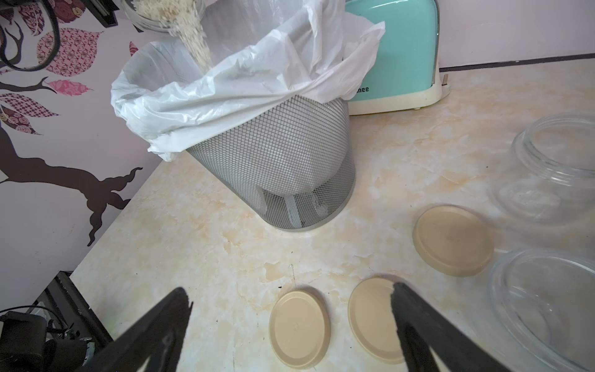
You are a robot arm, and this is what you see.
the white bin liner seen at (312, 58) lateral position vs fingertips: Right: 0.6 inches.
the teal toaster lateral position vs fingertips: Right: 8.0 inches.
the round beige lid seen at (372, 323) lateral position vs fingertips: Right: 3.9 inches.
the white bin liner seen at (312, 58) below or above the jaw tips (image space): Above.
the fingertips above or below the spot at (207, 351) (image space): Above.
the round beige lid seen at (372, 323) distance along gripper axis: 3.6 inches.
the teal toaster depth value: 15.2 inches.
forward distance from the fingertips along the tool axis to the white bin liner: 4.7 inches.
